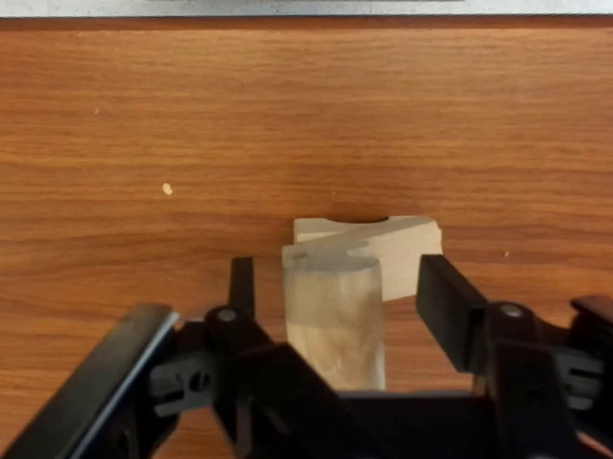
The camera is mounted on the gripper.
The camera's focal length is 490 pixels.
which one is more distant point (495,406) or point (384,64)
Point (384,64).

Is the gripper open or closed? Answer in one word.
Open

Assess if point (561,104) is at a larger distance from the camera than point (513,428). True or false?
True.

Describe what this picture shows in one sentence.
A black gripper reaches over a few pale wooden blocks grouped together on a brown wood-grain table.

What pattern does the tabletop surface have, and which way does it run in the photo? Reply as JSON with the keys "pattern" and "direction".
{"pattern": "wood grain", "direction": "horizontal"}

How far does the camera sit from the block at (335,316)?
7.0 inches.

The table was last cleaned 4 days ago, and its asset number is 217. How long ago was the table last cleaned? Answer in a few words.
4 days ago

